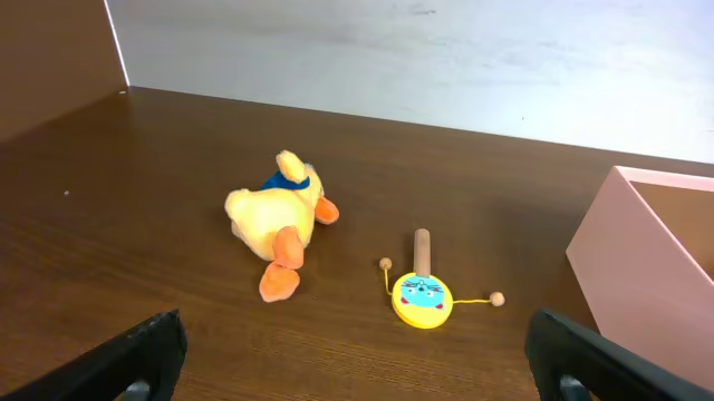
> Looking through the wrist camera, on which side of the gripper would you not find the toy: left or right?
right
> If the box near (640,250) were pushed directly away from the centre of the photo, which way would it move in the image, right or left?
right
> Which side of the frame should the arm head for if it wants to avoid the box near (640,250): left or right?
left
